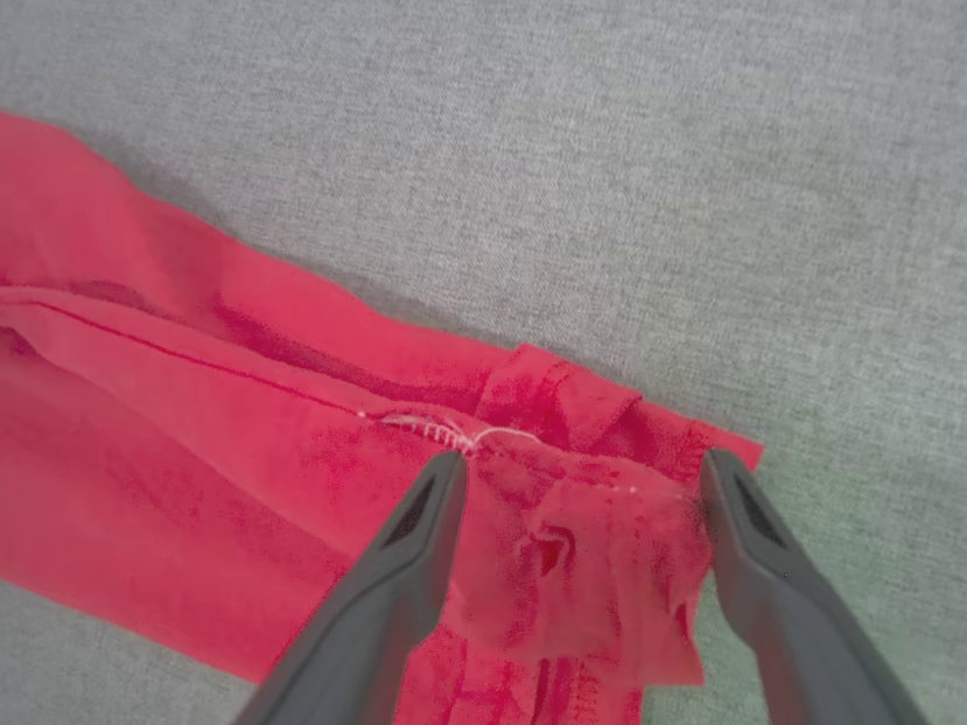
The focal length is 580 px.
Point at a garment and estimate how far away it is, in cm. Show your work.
Pixel: (131, 416)
Opposite edges: (141, 634), (304, 272)
Apparent size = √((304 − 141)² + (634 − 272)²) = 397 px
True size ≈ 11.1 cm
Distance = focal length × true size / apparent size = 580 × 11.1 / 397 = 16.2 cm
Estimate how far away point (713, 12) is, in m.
0.16
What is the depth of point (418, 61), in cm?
17.1
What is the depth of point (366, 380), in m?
0.15
